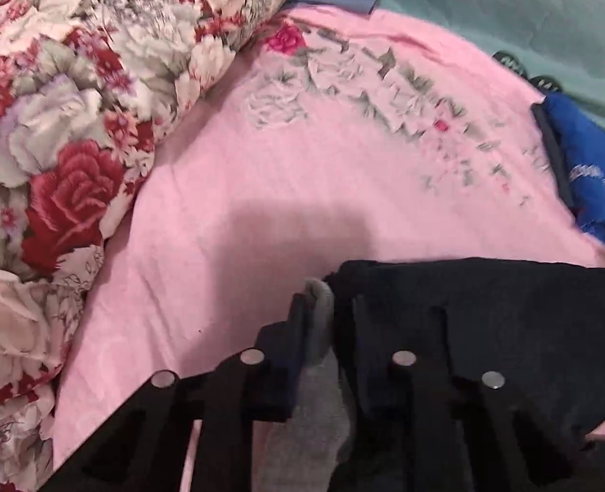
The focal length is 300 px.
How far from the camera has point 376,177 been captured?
0.212 metres

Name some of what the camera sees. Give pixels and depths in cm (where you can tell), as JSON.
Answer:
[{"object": "pink floral bed sheet", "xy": [279, 190], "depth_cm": 19.6}, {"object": "rolled red-and-white rose-patterned quilt", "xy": [54, 114]}, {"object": "teal printed blanket", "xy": [566, 27]}]

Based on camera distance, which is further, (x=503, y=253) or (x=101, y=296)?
(x=503, y=253)

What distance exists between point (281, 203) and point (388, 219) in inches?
2.90

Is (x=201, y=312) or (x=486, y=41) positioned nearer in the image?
(x=201, y=312)

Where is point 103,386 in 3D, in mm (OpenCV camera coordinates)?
(-116, 82, 126)

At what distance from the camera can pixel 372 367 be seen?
7.9 centimetres

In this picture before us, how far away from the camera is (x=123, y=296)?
0.153m

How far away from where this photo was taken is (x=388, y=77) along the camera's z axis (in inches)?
10.77

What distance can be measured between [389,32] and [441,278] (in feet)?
1.074

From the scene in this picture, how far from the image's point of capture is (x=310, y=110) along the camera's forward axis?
23.3 cm

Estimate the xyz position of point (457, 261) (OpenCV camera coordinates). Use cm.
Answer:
(10.3, 1.2, 17.7)

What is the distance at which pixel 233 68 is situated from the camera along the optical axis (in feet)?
0.832

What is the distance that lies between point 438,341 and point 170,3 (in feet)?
0.914

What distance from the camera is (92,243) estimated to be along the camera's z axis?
136 millimetres

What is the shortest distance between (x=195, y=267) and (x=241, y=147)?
0.098m

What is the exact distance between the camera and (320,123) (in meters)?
0.229

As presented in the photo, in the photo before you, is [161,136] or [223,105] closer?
[161,136]
